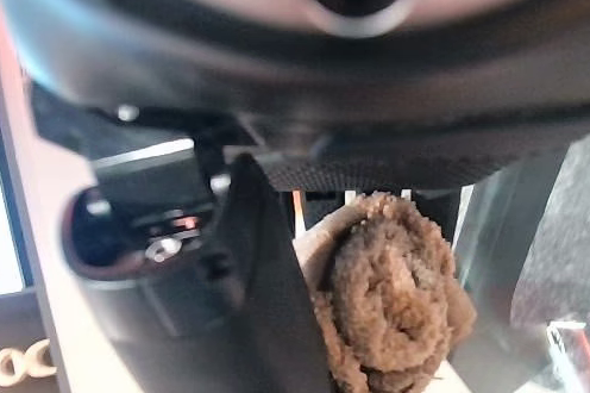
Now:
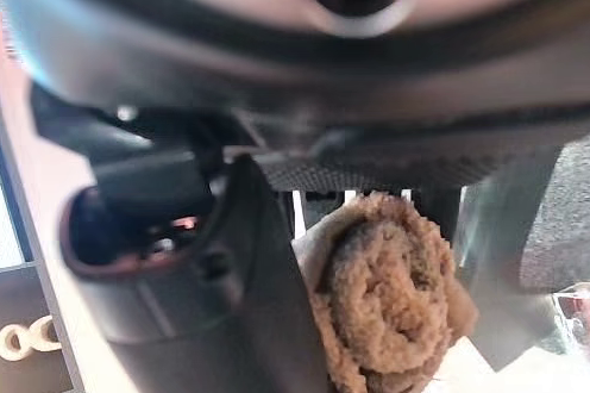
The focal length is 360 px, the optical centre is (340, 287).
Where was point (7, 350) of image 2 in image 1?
[2, 375]
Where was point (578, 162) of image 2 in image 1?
[565, 210]
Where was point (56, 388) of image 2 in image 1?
out of view
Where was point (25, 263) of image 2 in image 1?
[25, 289]
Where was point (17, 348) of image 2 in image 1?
[11, 373]
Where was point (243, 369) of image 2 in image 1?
on the gripper
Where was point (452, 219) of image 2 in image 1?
on the gripper
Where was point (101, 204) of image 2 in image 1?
on the gripper
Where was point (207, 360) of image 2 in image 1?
on the gripper
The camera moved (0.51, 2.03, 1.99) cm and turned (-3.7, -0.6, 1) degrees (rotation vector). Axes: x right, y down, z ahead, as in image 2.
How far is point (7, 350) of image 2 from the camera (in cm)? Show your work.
Same point in image 1: (2, 375)
Lens distortion: small
With the camera's turn undone = (2, 375) rotated by (3.7, 0.6, -1) degrees = (15, 356)
Parallax in x = 15 − 7 = 8 px, too small to triangulate
Depth by eye ≈ 126.9 cm
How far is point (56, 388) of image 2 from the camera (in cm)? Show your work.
Same point in image 1: out of view, so can't triangulate
Depth by eye ≈ 131.1 cm
